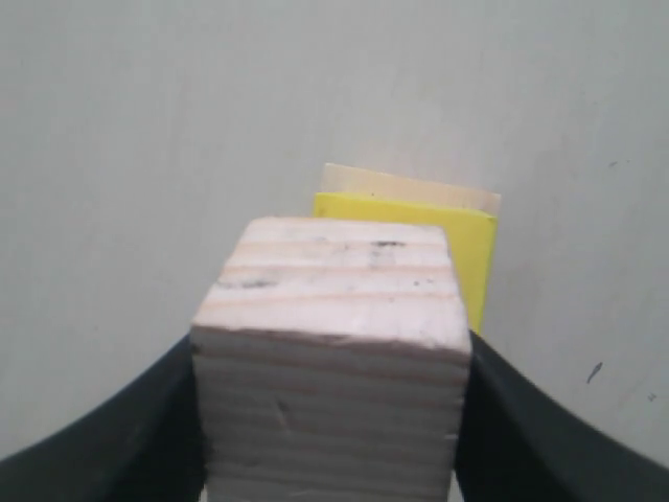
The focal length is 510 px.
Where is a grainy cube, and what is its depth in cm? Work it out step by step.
Position in the image: (335, 357)
Opposite edges: (192, 359), (468, 359)
Size in pixels = 468 - 192 = 276 px
Physical size: about 4.5 cm
Depth = focal length * physical size / size in pixels = 510 * 4.5 / 276 = 8.3 cm
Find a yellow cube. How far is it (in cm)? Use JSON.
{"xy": [465, 246], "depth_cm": 16.5}
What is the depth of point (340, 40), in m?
0.302
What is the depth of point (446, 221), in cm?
16.5
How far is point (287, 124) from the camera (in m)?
0.313
